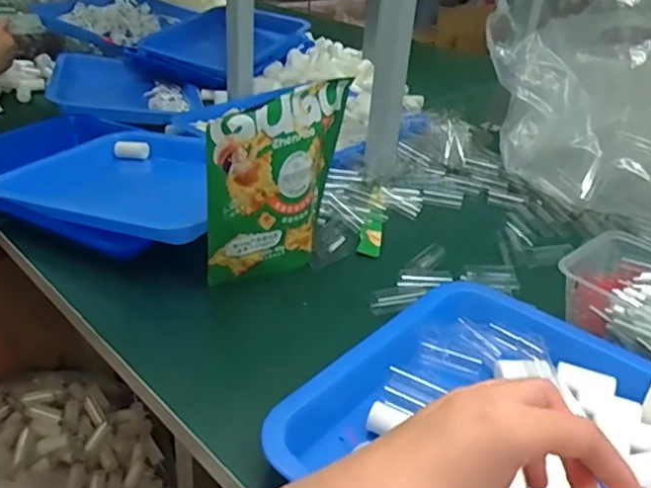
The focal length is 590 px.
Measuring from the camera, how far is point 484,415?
22.9 centimetres

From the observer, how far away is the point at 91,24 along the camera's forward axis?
115.6cm

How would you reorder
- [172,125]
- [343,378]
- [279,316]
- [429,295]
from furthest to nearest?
1. [172,125]
2. [279,316]
3. [429,295]
4. [343,378]

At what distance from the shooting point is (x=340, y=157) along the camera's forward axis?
2.538 ft

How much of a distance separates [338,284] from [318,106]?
0.584 feet

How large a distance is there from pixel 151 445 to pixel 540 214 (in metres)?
0.665

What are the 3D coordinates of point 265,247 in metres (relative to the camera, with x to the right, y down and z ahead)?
(-0.056, 0.003, 0.543)

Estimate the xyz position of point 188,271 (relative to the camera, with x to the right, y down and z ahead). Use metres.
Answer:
(-0.128, 0.025, 0.545)

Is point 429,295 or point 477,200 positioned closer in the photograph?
point 429,295

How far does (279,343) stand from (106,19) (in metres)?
0.910

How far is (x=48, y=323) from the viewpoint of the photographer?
3.325 feet

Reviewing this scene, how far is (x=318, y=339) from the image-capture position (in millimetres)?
598

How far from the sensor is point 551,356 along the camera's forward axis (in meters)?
0.463

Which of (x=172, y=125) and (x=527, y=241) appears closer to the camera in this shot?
(x=527, y=241)

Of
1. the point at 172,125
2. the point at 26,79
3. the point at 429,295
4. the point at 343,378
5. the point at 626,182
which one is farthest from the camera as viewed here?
the point at 26,79

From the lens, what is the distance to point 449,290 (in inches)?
20.25

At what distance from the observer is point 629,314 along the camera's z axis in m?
0.476

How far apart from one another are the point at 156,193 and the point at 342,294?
31.2 centimetres

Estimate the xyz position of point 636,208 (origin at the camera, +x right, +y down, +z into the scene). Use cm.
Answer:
(34.2, -3.9, 64.9)

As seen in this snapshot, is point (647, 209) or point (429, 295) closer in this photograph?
point (429, 295)

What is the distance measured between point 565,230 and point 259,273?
36.2cm

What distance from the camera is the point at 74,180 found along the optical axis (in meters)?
0.708

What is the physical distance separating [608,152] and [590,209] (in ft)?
0.222
